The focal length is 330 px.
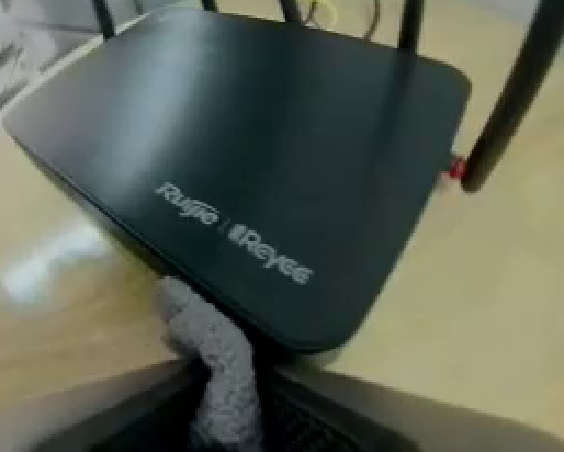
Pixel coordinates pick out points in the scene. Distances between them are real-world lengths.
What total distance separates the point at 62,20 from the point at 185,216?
0.586 meters

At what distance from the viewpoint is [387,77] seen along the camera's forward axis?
0.157 m

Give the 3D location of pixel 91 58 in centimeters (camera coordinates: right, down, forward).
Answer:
(-13.2, -11.9, 19.1)

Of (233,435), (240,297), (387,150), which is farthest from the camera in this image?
(387,150)

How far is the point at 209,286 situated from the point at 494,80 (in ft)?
0.884

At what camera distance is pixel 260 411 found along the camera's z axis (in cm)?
9.6

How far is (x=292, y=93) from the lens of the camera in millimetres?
153

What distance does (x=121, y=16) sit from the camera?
375 millimetres

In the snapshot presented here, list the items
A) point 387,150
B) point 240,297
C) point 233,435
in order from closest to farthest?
point 233,435 < point 240,297 < point 387,150

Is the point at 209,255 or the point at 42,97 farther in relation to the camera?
the point at 42,97

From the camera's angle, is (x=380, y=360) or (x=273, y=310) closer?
(x=273, y=310)

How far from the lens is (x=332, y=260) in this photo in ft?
0.351

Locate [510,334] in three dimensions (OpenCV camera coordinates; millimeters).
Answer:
(97, 46, 128)

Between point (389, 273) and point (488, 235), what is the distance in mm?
83

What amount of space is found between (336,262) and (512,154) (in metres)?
0.156

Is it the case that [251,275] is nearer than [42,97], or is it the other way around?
[251,275]

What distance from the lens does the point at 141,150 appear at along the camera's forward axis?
13.7cm

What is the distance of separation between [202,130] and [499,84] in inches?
9.36

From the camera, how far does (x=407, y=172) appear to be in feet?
0.411

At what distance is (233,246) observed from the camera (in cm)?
11.0

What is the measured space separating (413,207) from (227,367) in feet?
0.273

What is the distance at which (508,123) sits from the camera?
0.118 metres

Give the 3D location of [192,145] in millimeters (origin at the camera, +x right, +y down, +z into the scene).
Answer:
(-39, -35, 137)
